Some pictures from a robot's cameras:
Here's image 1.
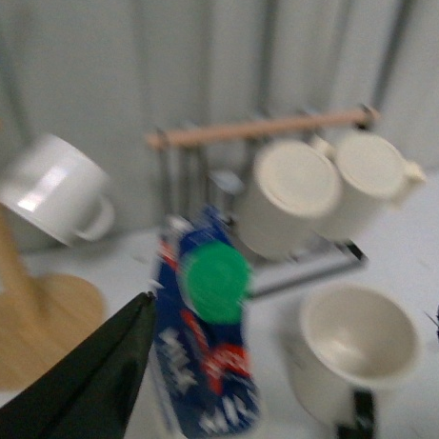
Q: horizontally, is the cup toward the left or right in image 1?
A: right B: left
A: B
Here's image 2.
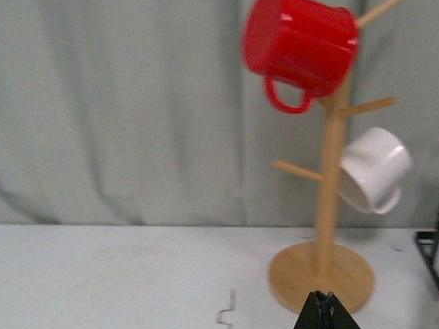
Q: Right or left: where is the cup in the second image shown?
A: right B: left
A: A
